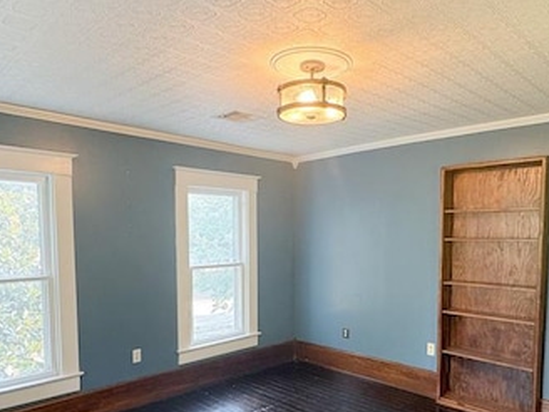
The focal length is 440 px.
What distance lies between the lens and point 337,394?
405cm

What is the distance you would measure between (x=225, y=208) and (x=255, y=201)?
36cm

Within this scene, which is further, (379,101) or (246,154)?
(246,154)

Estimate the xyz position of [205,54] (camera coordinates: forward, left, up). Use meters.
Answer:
(2.39, 0.34, 0.74)

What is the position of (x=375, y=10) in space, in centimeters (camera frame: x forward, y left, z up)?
(191, -42, 78)

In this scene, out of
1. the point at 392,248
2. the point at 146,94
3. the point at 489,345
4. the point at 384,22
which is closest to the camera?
the point at 384,22

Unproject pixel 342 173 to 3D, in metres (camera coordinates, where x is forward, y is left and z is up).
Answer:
(4.96, -0.77, 0.32)

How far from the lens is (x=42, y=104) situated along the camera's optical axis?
3395mm

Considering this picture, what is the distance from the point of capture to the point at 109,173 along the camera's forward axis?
13.0ft

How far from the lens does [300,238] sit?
212 inches

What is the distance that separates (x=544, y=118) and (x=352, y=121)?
1.49 metres

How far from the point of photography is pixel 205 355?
4.41 m

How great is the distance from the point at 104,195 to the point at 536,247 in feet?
11.9

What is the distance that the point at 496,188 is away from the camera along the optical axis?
3801 millimetres

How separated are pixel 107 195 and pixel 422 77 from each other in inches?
107

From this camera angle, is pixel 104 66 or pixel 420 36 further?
pixel 104 66

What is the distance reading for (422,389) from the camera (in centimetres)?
404

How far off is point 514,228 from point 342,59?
2.31m

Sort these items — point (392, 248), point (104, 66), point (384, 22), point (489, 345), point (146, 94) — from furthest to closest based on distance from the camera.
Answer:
point (392, 248), point (489, 345), point (146, 94), point (104, 66), point (384, 22)

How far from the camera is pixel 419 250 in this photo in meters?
4.21

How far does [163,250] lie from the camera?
4.24m

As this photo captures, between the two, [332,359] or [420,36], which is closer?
[420,36]

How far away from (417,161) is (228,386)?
2.94 metres
